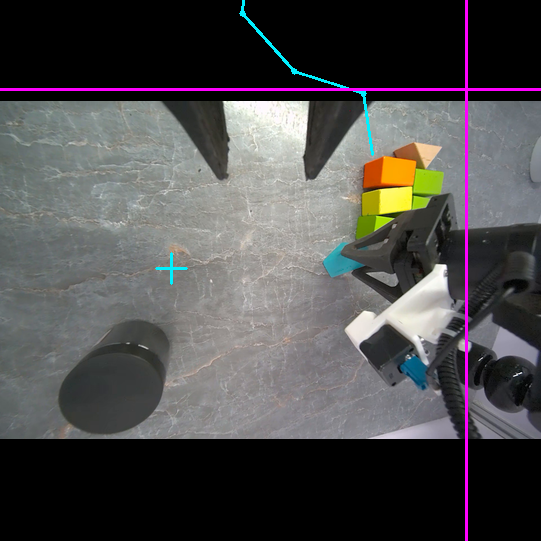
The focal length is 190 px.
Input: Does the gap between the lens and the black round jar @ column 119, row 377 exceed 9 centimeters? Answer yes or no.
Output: yes
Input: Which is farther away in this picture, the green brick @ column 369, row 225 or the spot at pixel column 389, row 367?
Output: the green brick @ column 369, row 225
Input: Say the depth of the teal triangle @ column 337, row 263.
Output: 25.0 centimeters
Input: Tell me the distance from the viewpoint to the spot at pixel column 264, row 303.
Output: 24.9 centimeters
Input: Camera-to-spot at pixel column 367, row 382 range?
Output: 35.3 centimeters
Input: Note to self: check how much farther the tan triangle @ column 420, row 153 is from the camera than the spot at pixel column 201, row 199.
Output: 5.0 centimeters
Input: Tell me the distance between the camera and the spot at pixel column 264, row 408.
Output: 28.4 centimeters
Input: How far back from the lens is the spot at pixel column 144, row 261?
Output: 19.4 centimeters
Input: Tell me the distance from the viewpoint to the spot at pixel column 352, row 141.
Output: 24.6 centimeters
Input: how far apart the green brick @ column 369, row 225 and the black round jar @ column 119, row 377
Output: 31.0 centimeters
